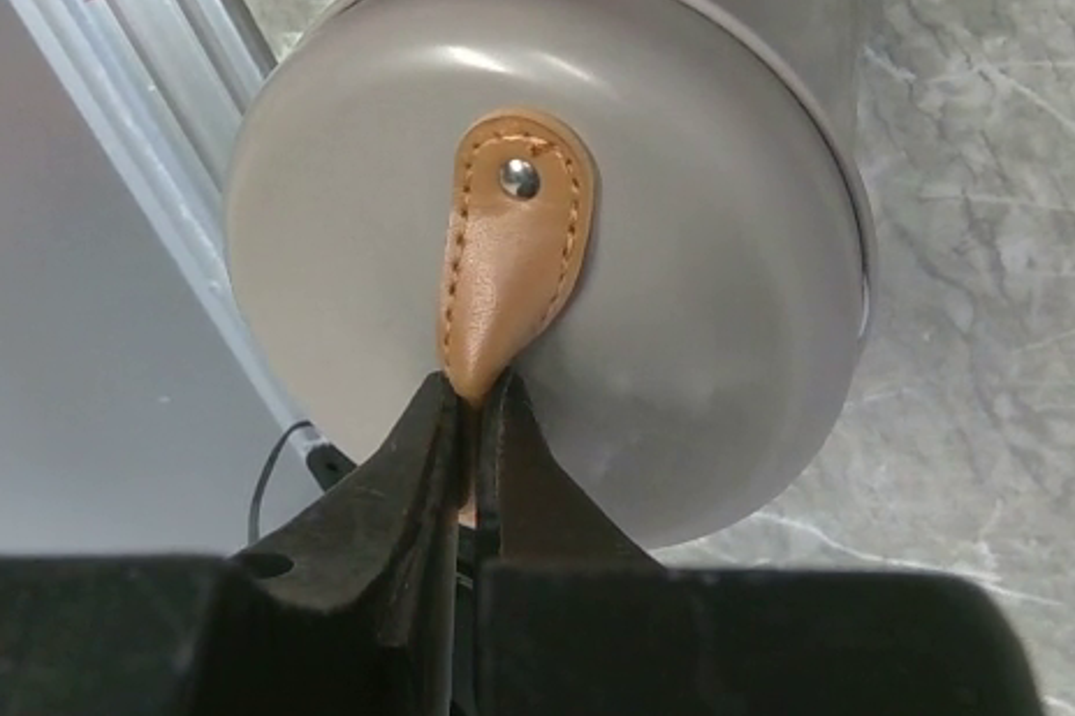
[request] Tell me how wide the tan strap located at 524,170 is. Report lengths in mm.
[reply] 19 millimeters
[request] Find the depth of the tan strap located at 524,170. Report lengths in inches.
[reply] 5 inches
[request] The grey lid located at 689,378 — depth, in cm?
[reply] 14 centimeters
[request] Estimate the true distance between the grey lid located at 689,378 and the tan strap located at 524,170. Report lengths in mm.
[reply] 41 millimeters
